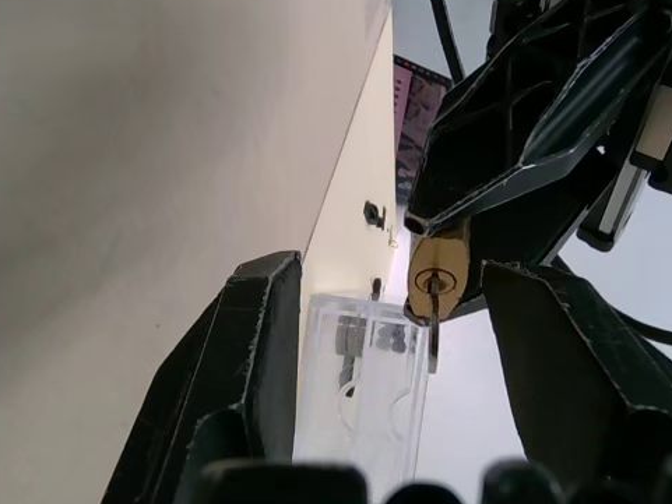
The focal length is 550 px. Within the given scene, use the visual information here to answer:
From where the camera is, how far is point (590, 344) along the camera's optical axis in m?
0.068

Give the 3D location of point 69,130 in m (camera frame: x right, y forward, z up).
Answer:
(-0.068, 0.143, 0.031)

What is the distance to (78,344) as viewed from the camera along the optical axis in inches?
6.22

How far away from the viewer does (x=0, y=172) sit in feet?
0.413

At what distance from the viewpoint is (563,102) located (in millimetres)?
95

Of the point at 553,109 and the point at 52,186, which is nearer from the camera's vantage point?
the point at 553,109

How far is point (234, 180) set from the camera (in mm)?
243

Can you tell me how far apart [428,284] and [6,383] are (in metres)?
0.106

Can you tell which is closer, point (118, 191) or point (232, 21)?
point (118, 191)

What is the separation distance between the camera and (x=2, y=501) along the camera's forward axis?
139mm

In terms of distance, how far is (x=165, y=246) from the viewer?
0.194 m

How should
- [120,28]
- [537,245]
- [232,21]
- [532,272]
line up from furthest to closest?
[232,21]
[120,28]
[537,245]
[532,272]

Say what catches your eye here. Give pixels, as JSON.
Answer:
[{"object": "key", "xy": [432, 325]}]

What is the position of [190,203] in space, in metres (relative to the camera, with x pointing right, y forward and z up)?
(-0.054, 0.208, 0.018)

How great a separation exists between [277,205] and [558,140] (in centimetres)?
22.5

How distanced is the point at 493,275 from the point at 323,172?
31.0cm

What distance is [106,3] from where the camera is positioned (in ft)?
0.491

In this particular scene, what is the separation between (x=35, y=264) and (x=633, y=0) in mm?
147
